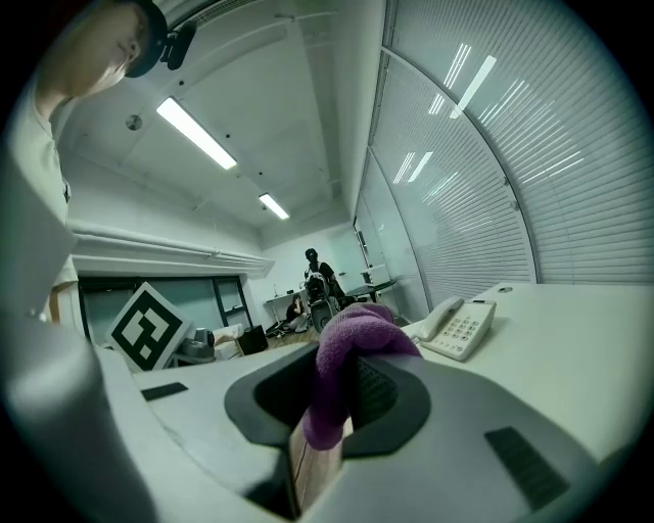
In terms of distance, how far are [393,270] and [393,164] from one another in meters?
1.48

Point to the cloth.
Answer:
(338, 362)

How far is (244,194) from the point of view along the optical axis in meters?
3.08

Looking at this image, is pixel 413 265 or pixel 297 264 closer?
pixel 413 265

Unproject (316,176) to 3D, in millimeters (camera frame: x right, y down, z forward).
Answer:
(-304, -2208, 3522)

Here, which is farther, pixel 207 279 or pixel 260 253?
pixel 260 253

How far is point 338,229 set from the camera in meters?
4.72

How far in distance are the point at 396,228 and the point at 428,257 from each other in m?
0.59

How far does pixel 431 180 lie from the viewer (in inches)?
33.36

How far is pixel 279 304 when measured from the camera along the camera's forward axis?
15.037 ft

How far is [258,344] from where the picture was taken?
8.958 feet

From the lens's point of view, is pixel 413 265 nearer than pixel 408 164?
No

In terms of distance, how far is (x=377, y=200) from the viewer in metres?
2.00

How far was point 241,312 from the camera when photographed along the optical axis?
368.7 centimetres

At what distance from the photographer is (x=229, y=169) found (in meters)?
2.23

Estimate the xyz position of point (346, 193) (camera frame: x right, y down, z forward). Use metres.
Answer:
(0.480, -1.865, 3.801)

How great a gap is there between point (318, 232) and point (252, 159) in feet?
9.10

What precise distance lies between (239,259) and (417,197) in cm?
352.2
